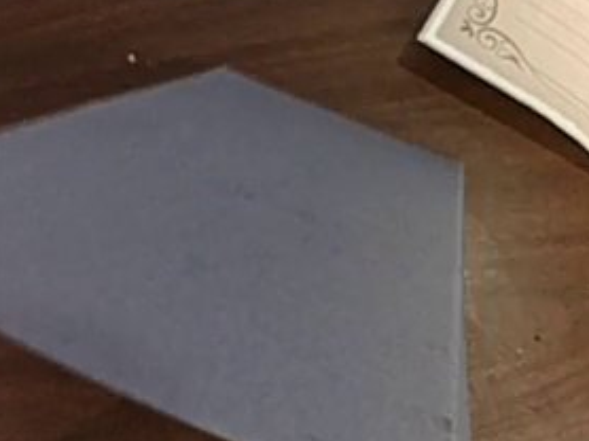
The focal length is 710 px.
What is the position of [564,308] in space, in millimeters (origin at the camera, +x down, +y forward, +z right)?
(39, 285, 113)

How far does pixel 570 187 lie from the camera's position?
29.6 cm

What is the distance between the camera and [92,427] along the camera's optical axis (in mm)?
271

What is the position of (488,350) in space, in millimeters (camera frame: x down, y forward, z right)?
(54, 281, 78)

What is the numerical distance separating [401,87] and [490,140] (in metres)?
0.04

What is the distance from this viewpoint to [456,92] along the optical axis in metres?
0.30

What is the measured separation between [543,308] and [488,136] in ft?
0.26

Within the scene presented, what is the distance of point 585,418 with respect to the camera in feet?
0.91

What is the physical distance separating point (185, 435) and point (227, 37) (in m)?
0.17

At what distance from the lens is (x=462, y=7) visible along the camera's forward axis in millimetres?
301

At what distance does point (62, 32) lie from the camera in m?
0.30

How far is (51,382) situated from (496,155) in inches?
8.22

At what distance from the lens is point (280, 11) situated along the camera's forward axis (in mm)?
308

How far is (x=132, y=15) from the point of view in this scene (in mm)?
305

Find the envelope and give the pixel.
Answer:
(176, 270)

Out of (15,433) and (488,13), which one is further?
(488,13)
